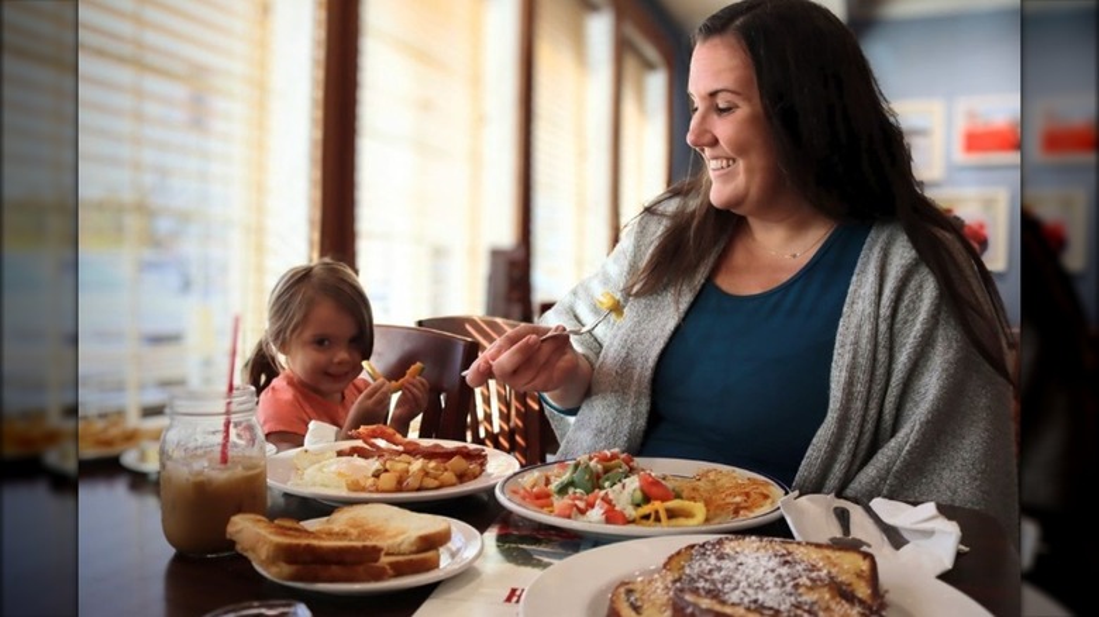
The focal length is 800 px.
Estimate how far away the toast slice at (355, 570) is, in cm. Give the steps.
Edge pixels: (258, 569), (439, 566)
Real span: about 10.4 cm
Span in pixels = sqrt((439 - 258)^2 + (569 - 566)^2) = 181 px
Distance from the camera = focal length * real span / span in pixels = 800 * 10.4 / 181 = 46.0 cm
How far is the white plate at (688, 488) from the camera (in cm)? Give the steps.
Edge pixels: (499, 484), (781, 515)
Real span: about 20.3 cm
Span in pixels = sqrt((781 - 499)^2 + (515 - 484)^2) = 284 px
Distance from the camera = focal length * real span / span in pixels = 800 * 20.3 / 284 = 57.2 cm
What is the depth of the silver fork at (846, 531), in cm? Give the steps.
Edge pixels: (830, 543), (868, 543)
Real span: about 2.7 cm
Span in pixels = 868 - 830 = 38 px
Distance from the camera = focal length * real span / span in pixels = 800 * 2.7 / 38 = 56.8 cm
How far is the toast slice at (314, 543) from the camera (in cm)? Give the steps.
Edge pixels: (226, 529), (381, 556)
Real span: about 9.2 cm
Span in pixels = sqrt((381 - 226)^2 + (556 - 529)^2) = 157 px
Distance from the camera = focal length * real span / span in pixels = 800 * 9.2 / 157 = 46.9 cm
